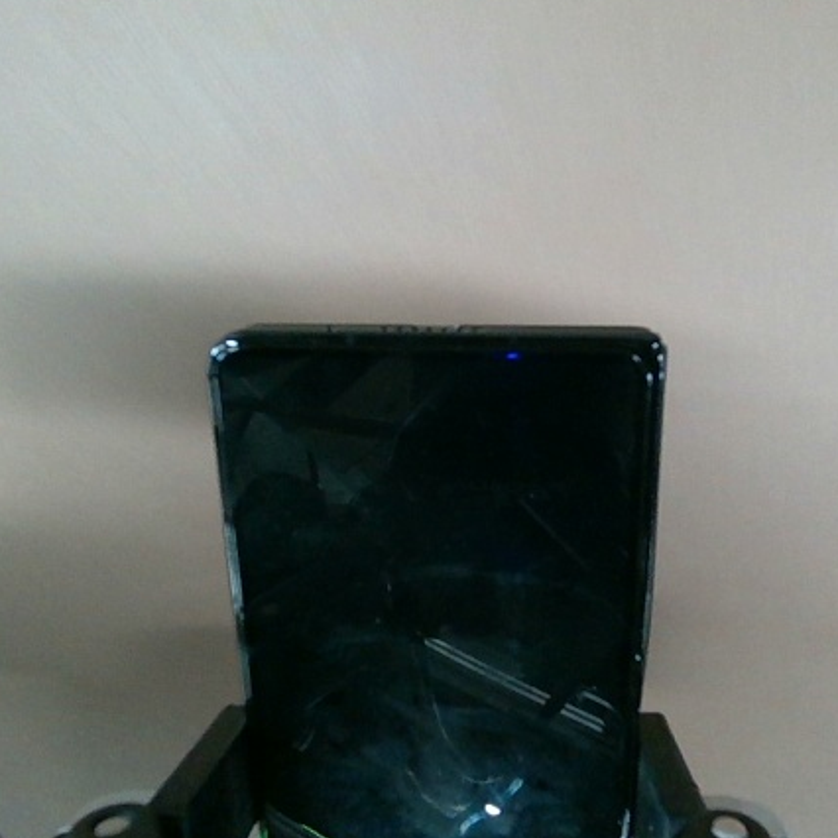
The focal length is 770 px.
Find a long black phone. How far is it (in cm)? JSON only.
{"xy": [439, 490], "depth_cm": 12.0}
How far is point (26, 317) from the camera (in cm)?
17.1
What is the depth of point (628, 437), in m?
0.113
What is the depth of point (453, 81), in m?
0.175
